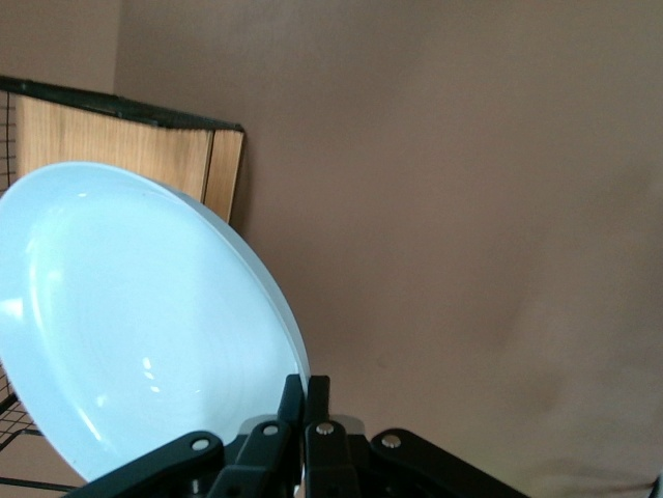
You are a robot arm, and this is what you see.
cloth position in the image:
Cloth not visible.
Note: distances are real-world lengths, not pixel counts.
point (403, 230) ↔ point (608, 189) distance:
0.268 m.
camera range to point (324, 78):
0.463 m.
